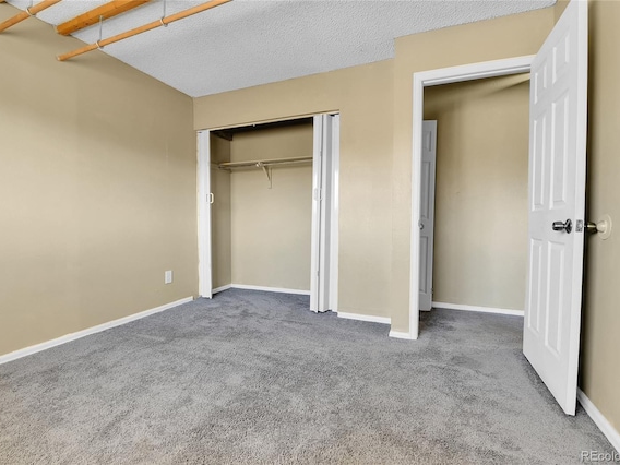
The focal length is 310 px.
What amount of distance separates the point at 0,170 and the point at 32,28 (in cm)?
106

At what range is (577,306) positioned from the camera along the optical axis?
147 cm

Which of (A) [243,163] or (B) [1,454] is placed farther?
(A) [243,163]

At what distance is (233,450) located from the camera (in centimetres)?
126

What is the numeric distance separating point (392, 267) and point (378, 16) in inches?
73.0

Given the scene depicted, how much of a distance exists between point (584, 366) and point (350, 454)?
131 cm

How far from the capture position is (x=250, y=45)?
2.59m

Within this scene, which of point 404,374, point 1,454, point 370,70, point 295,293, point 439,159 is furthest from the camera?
point 295,293

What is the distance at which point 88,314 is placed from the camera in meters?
2.55

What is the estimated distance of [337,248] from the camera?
10.5ft

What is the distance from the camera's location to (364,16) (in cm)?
225

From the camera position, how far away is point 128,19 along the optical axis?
7.35 ft

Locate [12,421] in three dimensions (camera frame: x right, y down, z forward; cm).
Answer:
(-138, 88, 141)

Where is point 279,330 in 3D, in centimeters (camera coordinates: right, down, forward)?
(-26, 84, 270)

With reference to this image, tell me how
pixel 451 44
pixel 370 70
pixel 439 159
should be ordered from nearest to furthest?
pixel 451 44
pixel 370 70
pixel 439 159

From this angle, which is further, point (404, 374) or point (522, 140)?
point (522, 140)

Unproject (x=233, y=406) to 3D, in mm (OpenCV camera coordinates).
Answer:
(-387, 871, 1558)

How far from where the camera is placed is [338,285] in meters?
3.15

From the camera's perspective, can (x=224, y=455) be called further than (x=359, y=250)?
No

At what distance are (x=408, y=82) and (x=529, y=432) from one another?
231cm

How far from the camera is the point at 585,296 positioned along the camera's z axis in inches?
65.0

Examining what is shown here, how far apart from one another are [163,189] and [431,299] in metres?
3.13

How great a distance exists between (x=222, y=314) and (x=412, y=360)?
1.85 m
